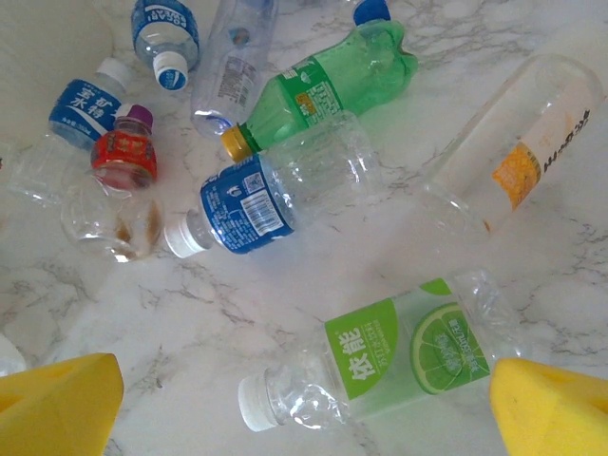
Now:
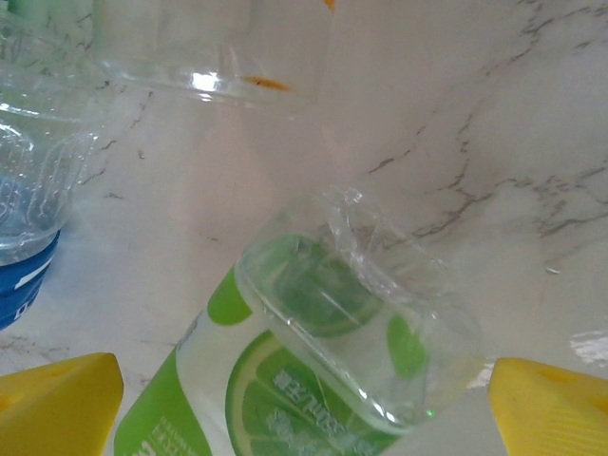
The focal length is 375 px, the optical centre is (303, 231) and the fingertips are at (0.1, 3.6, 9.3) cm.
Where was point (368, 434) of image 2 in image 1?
[479, 358]
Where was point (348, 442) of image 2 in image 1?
[469, 358]
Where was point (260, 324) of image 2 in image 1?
[453, 299]
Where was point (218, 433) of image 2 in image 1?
[406, 336]
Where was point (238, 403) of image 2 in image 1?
[424, 326]
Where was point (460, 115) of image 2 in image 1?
[534, 283]
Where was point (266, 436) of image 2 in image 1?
[431, 343]
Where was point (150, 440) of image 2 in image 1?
[361, 328]
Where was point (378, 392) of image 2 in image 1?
[493, 344]
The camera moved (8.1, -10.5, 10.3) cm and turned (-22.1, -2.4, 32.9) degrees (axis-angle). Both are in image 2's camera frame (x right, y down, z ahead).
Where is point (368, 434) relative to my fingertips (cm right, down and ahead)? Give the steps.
Match in image 1: (479, 358)
Lens distortion: small
Corrected for the turn = (479, 358) rotated by (22.1, 2.4, -32.9) degrees = (498, 96)
Shift in y = 96 - 434 = -338 px
Pixels from centre = 96 - 231 = -135 px
Depth = (focal length · move down - pixels from centre · move ahead) / shift = (375 · (-10.5) - (-135) · 10.3) / (-338) = (-3937.5 - (-1390.5)) / (-338) = -2547 / (-338) = 7.5 cm
Right of the camera = (x - centre x) · depth / focal length = (368 - 303) · 7.5 / 375 = 1.3 cm
Down from the camera = (y - centre y) · depth / focal length = (434 - 231) · 7.5 / 375 = 4.1 cm
Offset = (right, down, depth) - fingertips = (1.3, 4.1, 7.5) - (0.1, 3.6, 9.3) = (1.2, 0.5, -1.8) cm
Would the fingertips close on that exact spot? yes
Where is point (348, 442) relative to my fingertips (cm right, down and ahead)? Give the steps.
Match in image 1: (469, 358)
Lens distortion: small
Corrected for the turn = (469, 358) rotated by (22.1, 2.4, -32.9) degrees = (489, 102)
Shift in y = 102 - 442 = -340 px
Pixels from centre = 102 - 231 = -129 px
Depth = (focal length · move down - pixels from centre · move ahead) / shift = (375 · (-10.5) - (-129) · 10.3) / (-340) = (-3937.5 - (-1328.7)) / (-340) = -2608.8 / (-340) = 7.7 cm
Right of the camera = (x - centre x) · depth / focal length = (348 - 303) · 7.7 / 375 = 0.9 cm
Down from the camera = (y - centre y) · depth / focal length = (442 - 231) · 7.7 / 375 = 4.3 cm
Offset = (right, down, depth) - fingertips = (0.9, 4.3, 7.7) - (0.1, 3.6, 9.3) = (0.8, 0.7, -1.6) cm
Would the fingertips close on that exact spot? yes
